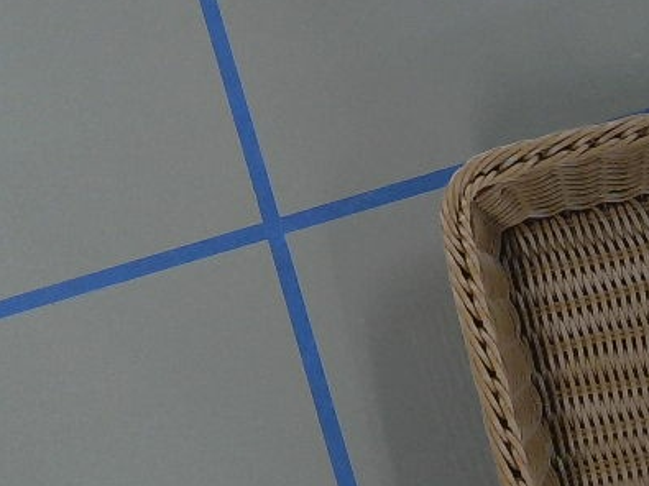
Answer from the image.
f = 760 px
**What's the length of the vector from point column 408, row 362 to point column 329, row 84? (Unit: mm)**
~167 mm

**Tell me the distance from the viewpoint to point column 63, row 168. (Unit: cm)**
~44.8 cm

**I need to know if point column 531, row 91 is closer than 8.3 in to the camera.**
no

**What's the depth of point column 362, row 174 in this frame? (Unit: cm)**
~44.2 cm

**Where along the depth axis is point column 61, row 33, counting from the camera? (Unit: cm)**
~45.4 cm

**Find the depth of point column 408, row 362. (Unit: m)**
~0.432 m

